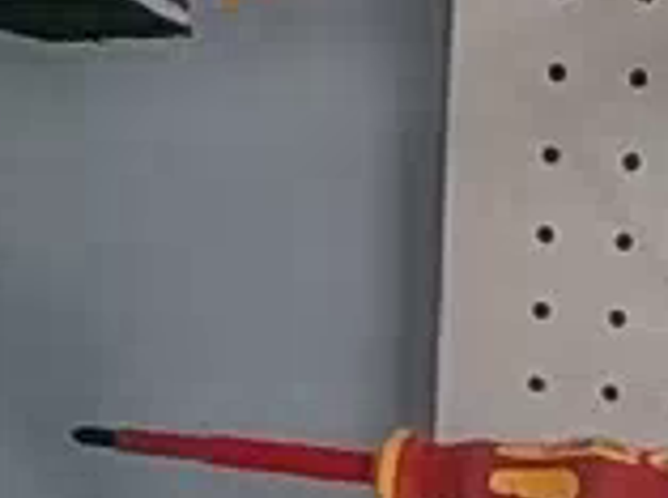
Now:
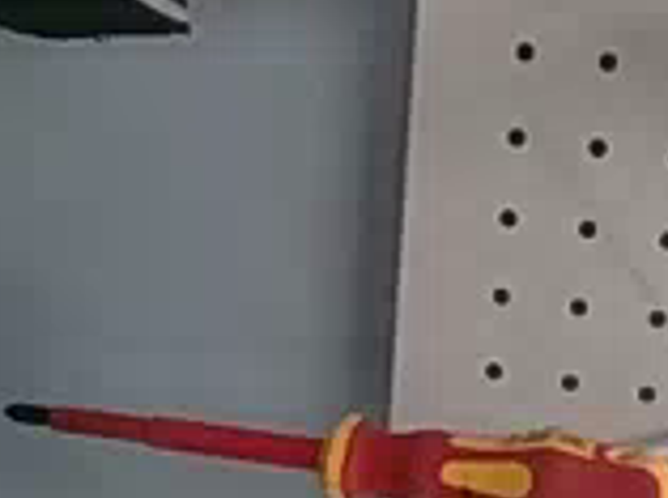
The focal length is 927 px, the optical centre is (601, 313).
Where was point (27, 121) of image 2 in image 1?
[82, 157]
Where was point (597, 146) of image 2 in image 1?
[631, 161]
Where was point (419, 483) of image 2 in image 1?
[468, 492]
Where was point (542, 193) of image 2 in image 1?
[578, 208]
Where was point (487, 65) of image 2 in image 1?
[520, 86]
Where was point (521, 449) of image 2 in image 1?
[566, 456]
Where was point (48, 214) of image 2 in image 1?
[103, 246]
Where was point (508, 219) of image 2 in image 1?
[545, 235]
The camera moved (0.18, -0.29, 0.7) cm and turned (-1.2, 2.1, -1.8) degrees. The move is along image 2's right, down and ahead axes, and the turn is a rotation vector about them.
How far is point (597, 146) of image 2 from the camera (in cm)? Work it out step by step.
In image 1: (631, 161)
Lens distortion: small
Corrected for the turn = (631, 161) rotated by (1.2, -2.1, 1.8) degrees = (602, 142)
Disparity in x = 602 − 597 = 5 px, too small to triangulate
Depth ≈ 32.5 cm
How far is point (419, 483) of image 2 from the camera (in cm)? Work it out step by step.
In image 1: (468, 492)
Lens distortion: small
Corrected for the turn = (468, 492) rotated by (1.2, -2.1, 1.8) degrees = (428, 468)
Disparity in y = 468 − 483 = -15 px
Pixels from centre = 468 − 313 = 155 px
Depth = (focal length × move down − pixels from centre × move ahead) ÷ disparity = (927 × (-0.29) − 155 × 0.7) ÷ (-15) = (-268.83 − 108.5) ÷ (-15) = -377.33 ÷ (-15) = 25.2 cm
